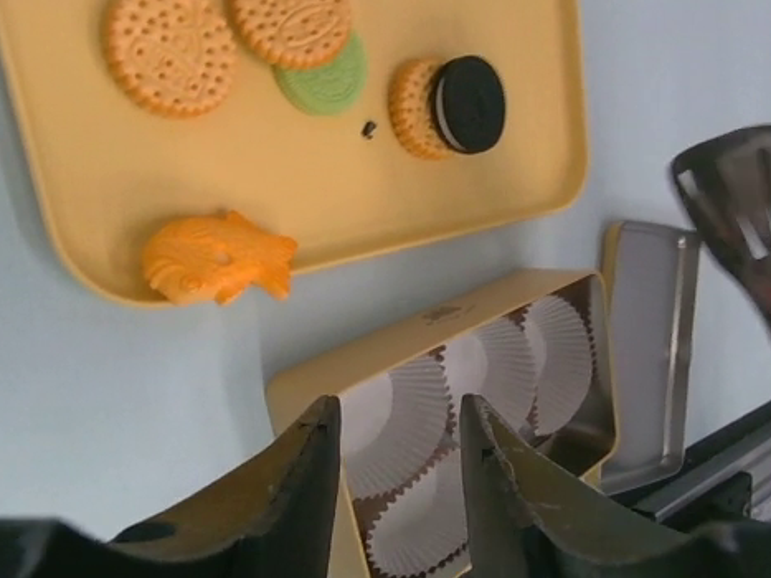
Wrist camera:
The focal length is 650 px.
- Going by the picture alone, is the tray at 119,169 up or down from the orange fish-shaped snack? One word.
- up
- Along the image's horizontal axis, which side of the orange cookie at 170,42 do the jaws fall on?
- right
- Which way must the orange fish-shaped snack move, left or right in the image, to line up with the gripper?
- right
